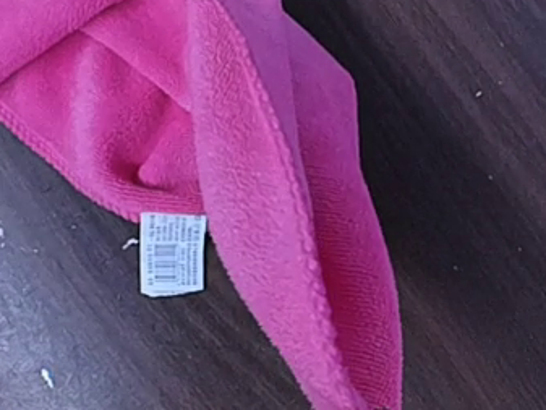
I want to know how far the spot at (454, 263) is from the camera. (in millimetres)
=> ~227mm
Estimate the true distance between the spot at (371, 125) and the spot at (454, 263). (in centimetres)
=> ~6.9cm
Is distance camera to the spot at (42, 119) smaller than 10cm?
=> no
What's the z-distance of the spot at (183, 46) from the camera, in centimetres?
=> ~19.8cm
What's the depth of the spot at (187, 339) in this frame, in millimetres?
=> ~215mm
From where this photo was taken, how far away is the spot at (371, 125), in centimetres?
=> ~22.3cm
